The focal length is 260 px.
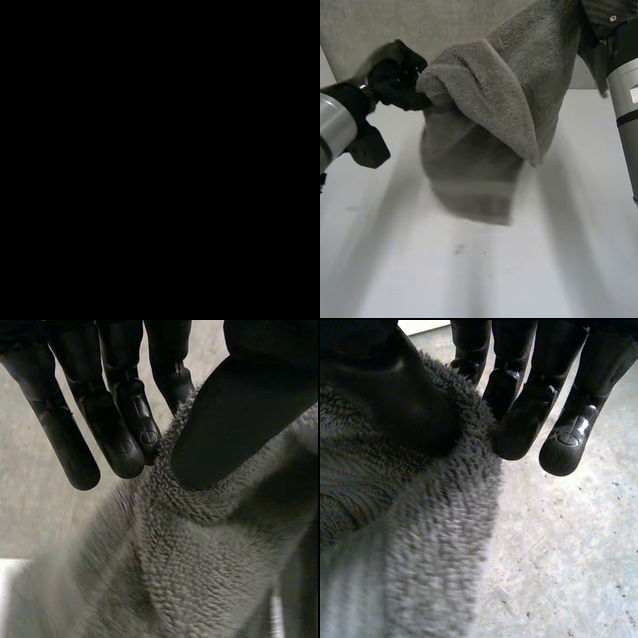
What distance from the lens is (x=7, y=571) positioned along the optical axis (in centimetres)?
56.1

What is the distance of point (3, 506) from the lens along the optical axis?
23.67 inches

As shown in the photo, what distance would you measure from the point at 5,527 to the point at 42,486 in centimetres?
12.5

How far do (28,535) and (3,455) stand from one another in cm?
20.1

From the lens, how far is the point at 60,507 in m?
0.658

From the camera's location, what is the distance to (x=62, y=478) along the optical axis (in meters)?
0.649

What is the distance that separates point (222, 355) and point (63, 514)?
664 millimetres

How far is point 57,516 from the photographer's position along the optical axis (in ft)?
2.159

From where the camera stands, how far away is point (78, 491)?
673 millimetres

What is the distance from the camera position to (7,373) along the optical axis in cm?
56.6

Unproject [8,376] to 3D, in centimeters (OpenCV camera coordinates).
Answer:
(-33.1, -22.5, 56.8)

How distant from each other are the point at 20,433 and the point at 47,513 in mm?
200

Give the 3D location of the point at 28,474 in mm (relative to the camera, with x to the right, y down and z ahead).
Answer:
(-309, -10, 615)

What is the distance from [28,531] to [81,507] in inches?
5.43

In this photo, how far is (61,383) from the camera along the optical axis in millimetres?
615

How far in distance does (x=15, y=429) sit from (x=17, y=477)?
0.110 metres

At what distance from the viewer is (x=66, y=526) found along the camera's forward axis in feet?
2.204

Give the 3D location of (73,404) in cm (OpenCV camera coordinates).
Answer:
(-20.7, -18.1, 63.2)
